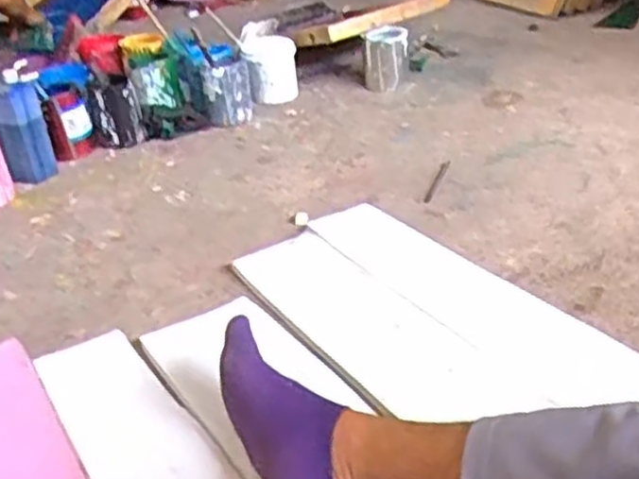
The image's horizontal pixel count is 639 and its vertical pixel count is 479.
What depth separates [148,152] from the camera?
1409 mm

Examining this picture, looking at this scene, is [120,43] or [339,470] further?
[120,43]

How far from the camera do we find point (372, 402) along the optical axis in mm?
829

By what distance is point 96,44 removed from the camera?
5.073ft

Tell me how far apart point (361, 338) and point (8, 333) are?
1.519 ft

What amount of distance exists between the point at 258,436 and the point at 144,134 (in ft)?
2.734

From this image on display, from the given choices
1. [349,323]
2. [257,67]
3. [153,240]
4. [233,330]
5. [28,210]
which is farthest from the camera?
[257,67]

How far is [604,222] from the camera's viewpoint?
3.562 ft

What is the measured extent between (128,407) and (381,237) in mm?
429

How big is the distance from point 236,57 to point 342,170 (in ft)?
1.204

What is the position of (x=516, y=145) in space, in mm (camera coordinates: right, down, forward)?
(346, -165, 1301)

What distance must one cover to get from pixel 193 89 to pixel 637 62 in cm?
90.4

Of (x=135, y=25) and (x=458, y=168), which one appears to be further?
(x=135, y=25)

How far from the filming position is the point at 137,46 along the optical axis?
1561mm

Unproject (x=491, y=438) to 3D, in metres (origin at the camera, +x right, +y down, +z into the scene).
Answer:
(0.146, 0.169, 0.630)

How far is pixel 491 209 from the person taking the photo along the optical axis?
3.762 ft

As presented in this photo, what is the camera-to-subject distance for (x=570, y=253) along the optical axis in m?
1.039

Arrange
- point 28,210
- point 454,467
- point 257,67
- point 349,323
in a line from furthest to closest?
point 257,67, point 28,210, point 349,323, point 454,467

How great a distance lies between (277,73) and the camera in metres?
1.539

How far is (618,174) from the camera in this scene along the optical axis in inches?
45.58

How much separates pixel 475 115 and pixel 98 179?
708mm

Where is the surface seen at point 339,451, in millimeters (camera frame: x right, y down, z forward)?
(19, 198, 704)

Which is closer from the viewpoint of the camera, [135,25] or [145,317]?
[145,317]
